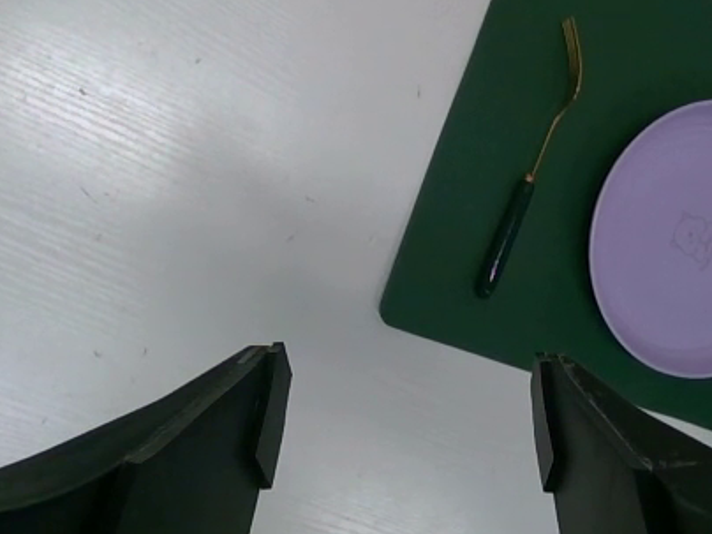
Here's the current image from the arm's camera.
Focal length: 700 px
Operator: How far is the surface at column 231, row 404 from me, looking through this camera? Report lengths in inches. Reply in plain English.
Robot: In this image, the depth of the surface at column 231, row 404 is roughly 4.8 inches.
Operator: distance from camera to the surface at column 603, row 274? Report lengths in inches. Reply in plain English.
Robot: In this image, the depth of the surface at column 603, row 274 is roughly 18.7 inches.
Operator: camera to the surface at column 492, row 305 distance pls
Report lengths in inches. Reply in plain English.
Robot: In this image, the depth of the surface at column 492, row 305 is roughly 18.5 inches.
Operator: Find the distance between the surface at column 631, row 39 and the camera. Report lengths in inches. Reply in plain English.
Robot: Relative to the camera, the surface at column 631, row 39 sits at a depth of 18.2 inches.
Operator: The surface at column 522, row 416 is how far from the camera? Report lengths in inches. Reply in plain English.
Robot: By my estimate, the surface at column 522, row 416 is 19.3 inches from the camera.
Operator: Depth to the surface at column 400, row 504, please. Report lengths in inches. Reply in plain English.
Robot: Seen from the camera, the surface at column 400, row 504 lies at a depth of 18.9 inches.
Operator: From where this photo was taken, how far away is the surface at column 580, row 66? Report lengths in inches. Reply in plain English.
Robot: The picture puts the surface at column 580, row 66 at a depth of 17.9 inches.
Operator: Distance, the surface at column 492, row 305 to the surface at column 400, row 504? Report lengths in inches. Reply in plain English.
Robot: A string stretched from the surface at column 492, row 305 to the surface at column 400, row 504 would measure 6.0 inches.
